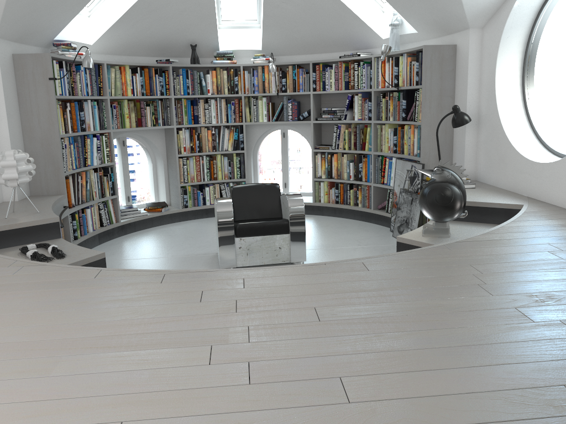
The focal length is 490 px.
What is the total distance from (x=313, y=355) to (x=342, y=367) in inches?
4.6

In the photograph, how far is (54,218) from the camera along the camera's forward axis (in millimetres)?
3838

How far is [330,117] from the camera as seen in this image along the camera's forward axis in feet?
20.9

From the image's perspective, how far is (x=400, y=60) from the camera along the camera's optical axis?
5447 mm

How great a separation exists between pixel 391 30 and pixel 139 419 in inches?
206

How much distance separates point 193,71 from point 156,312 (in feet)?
16.2

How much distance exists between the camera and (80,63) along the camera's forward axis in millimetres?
5494

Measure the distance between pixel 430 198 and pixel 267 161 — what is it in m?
27.5

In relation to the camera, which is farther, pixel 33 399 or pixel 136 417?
pixel 33 399

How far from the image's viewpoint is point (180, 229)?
6.15 m

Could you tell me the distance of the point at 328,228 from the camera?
598 cm

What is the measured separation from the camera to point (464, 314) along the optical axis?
6.20 feet

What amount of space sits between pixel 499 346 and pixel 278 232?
3.04 metres

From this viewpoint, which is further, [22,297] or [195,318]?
[22,297]

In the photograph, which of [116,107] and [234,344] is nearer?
[234,344]

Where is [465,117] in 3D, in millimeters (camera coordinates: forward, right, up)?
(4527, 1688, 735)

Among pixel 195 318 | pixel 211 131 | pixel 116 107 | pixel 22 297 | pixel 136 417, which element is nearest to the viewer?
pixel 136 417

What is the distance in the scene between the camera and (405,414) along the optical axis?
1.30 meters

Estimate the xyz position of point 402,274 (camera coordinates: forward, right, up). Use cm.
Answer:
(234, 57, -37)

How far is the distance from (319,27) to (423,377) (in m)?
5.37

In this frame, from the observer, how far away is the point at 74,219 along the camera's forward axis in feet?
16.8

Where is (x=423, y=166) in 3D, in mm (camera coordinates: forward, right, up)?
(5093, 1462, 321)

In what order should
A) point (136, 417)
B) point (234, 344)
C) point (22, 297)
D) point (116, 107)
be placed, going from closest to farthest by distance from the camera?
point (136, 417) → point (234, 344) → point (22, 297) → point (116, 107)
